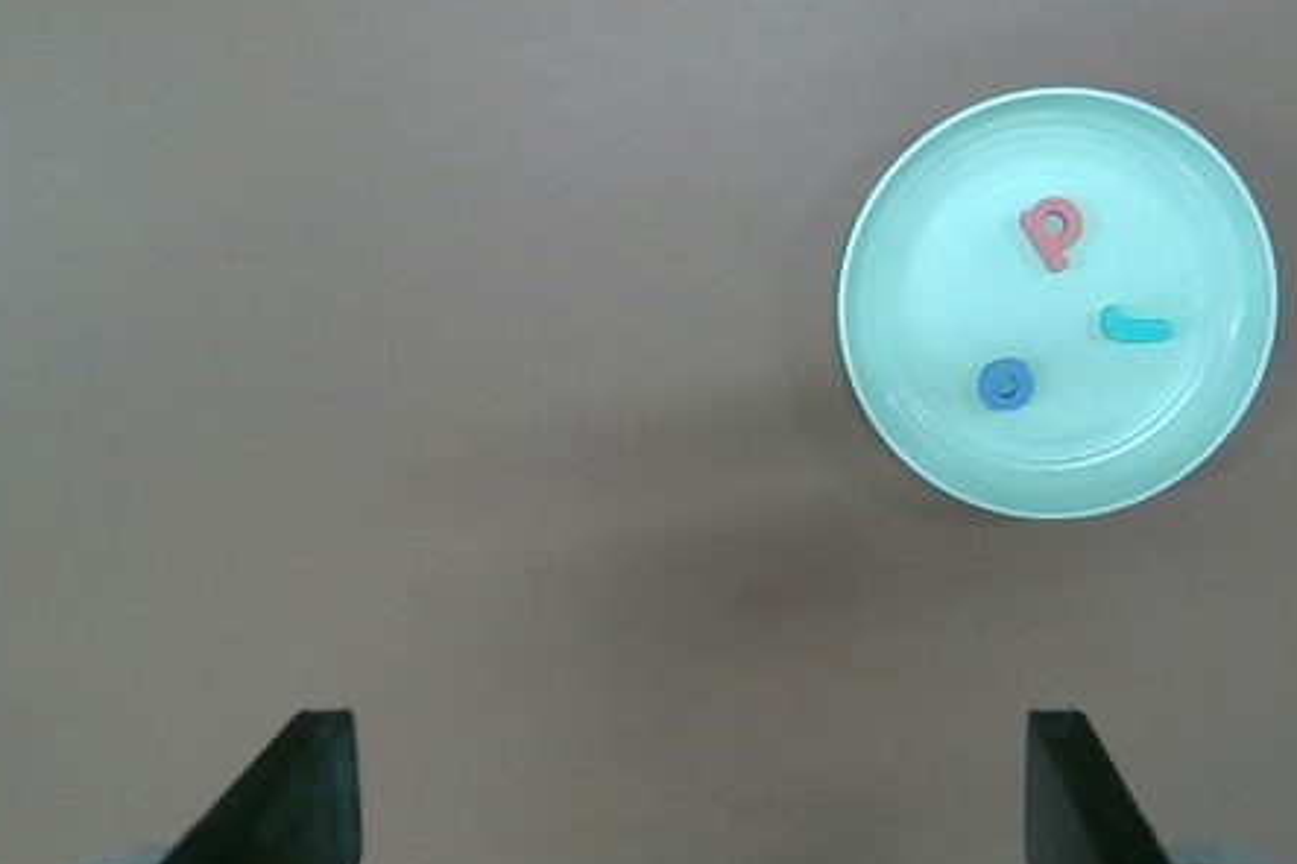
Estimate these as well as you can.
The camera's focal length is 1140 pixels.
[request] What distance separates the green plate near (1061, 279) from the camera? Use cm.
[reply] About 53 cm from the camera.
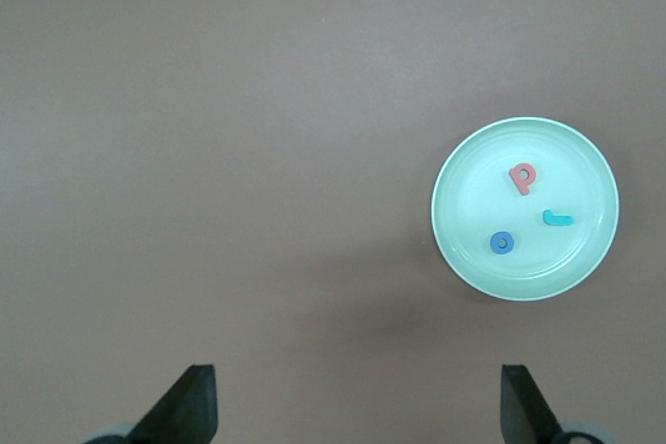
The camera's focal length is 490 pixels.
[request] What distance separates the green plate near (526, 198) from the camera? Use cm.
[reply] About 53 cm from the camera.
